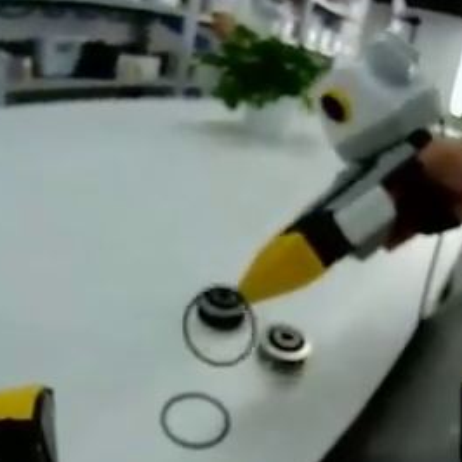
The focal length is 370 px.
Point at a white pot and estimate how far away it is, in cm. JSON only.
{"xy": [270, 122], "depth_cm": 97.9}
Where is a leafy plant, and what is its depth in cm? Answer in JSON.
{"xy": [266, 70], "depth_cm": 89.7}
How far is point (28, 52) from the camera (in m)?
2.017
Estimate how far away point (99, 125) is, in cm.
86.5
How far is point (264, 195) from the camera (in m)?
0.608
